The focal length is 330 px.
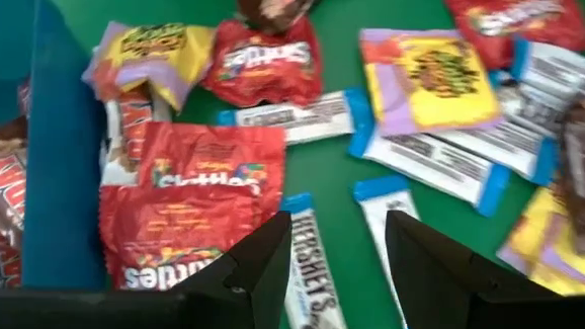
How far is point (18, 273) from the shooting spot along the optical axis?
162mm

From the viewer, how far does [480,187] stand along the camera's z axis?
193mm

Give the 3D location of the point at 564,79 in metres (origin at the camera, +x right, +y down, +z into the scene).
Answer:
(0.173, -0.054, 0.206)

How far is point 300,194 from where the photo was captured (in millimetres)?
197

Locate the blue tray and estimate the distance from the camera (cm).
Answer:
(39, 157), 14.1 cm

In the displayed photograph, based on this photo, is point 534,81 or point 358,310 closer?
point 358,310

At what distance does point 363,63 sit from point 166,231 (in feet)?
0.537

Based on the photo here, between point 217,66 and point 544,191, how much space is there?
0.216 m

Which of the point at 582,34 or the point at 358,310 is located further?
the point at 582,34

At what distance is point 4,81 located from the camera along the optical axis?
0.722 ft

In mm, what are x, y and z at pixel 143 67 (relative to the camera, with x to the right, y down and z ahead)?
(-80, -52, 177)

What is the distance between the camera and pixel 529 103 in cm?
20.4

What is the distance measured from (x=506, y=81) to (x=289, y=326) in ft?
0.666

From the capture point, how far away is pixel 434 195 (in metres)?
0.197

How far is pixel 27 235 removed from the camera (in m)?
0.129

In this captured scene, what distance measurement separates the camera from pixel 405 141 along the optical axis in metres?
0.198

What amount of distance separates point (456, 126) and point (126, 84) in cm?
19.0

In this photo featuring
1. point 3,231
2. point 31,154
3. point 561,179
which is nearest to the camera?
point 31,154
